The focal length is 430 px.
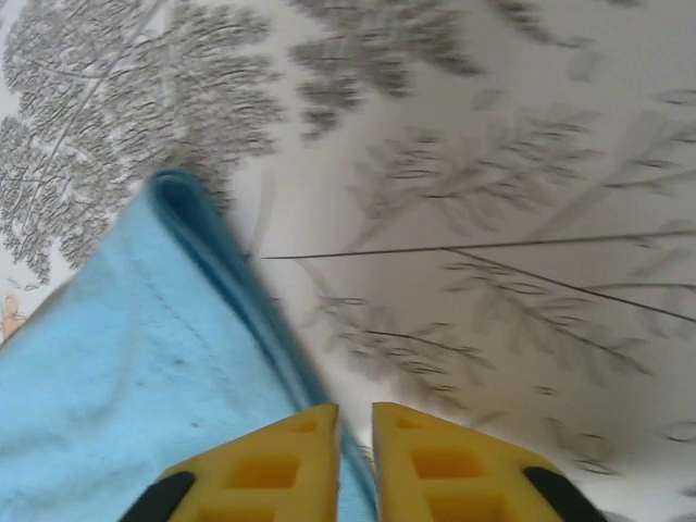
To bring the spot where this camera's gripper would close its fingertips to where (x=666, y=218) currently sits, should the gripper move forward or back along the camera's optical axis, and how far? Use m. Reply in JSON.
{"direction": "back", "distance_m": 0.022}

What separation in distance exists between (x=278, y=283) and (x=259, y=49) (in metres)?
0.057

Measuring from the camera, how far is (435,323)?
9.3cm

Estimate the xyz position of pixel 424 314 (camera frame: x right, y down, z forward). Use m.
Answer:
(0.016, 0.012, 0.094)

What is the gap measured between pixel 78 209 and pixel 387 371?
11.7cm

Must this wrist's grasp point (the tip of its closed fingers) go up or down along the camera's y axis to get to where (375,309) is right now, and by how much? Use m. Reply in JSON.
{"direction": "up", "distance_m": 0.024}

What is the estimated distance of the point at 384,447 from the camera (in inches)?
2.82

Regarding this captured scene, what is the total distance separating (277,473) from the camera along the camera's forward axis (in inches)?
2.83

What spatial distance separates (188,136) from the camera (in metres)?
0.115

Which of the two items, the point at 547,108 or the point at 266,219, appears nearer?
the point at 547,108

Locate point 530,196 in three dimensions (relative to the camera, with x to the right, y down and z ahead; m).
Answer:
(0.034, -0.012, 0.080)

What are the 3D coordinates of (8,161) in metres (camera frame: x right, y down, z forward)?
(-0.127, -0.037, 0.155)

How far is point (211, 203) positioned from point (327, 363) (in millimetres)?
53

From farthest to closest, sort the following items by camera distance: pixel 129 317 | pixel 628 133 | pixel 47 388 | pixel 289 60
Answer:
pixel 47 388
pixel 129 317
pixel 289 60
pixel 628 133

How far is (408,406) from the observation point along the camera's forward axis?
100 millimetres

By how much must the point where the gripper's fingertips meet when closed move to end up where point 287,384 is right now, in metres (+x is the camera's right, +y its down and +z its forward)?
(-0.017, -0.004, 0.015)

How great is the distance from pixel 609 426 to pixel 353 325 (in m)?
0.056

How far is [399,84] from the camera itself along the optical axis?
8.7 cm

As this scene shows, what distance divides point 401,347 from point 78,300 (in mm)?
103

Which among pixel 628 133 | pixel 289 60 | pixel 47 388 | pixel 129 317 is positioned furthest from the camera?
pixel 47 388

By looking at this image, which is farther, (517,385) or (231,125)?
(231,125)

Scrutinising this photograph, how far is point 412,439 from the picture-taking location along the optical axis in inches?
2.85

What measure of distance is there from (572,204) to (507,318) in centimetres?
2.5

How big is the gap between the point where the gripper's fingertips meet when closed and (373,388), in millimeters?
12

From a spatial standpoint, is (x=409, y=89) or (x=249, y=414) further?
(x=249, y=414)

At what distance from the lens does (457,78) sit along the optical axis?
3.23 inches

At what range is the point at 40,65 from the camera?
137 millimetres
